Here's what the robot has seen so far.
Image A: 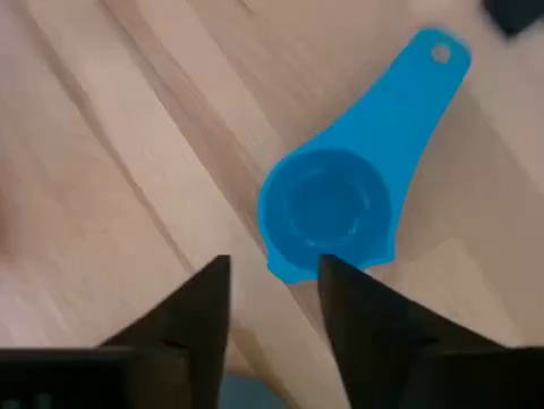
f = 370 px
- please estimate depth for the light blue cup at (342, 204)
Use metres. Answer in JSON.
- {"answer_m": 0.207}
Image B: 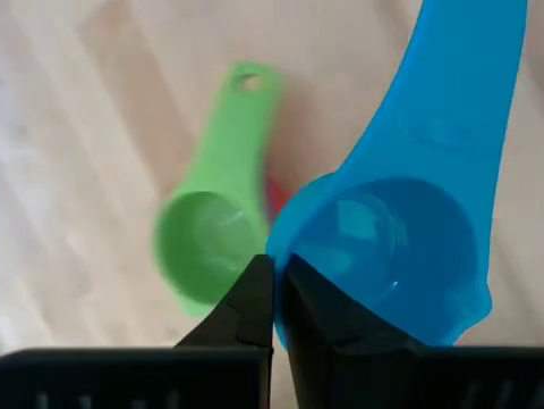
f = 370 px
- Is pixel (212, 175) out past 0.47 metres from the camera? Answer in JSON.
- {"answer": false}
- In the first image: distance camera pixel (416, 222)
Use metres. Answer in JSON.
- {"answer_m": 0.206}
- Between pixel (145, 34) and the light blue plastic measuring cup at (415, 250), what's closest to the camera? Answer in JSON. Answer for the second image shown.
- {"answer": "light blue plastic measuring cup at (415, 250)"}
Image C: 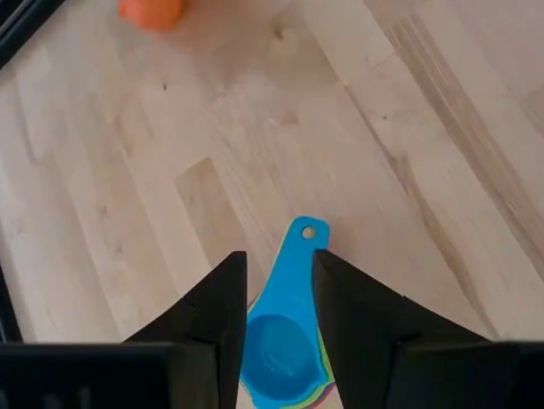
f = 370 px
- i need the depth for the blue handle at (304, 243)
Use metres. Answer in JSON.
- {"answer_m": 0.266}
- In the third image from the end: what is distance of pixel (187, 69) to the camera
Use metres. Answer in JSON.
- {"answer_m": 0.213}
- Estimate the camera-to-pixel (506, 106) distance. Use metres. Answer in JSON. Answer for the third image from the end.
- {"answer_m": 0.196}
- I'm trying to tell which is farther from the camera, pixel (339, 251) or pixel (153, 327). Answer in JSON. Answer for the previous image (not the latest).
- {"answer": "pixel (153, 327)"}
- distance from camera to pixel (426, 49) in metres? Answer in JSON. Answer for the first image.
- {"answer_m": 0.176}
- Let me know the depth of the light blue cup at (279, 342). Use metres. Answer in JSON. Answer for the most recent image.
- {"answer_m": 0.270}
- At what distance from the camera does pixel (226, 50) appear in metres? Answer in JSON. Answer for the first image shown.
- {"answer_m": 0.210}
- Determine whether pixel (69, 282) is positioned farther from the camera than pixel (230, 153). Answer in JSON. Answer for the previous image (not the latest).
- {"answer": true}
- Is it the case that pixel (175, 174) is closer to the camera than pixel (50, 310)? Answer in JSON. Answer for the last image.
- {"answer": true}
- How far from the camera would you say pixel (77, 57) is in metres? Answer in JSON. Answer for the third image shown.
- {"answer_m": 0.434}
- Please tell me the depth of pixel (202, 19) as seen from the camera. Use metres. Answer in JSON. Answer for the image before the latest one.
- {"answer_m": 0.238}
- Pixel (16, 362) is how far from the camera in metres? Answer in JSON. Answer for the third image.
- {"answer_m": 0.032}
